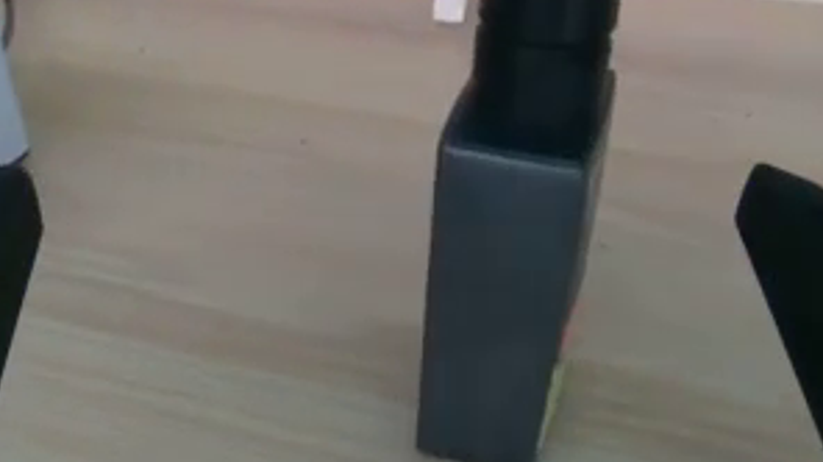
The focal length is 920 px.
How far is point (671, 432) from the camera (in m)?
0.272
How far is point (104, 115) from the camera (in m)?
0.440
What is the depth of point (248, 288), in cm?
33.0
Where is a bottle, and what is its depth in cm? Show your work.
Pixel: (529, 126)
Opposite edges: (438, 180), (594, 209)
Size in the image = sqrt((594 - 438)^2 + (209 - 180)^2) = 159 px
Actual size ≈ 3.4 cm
Distance = focal length * actual size / size in the image = 920 * 3.4 / 159 = 19.7 cm
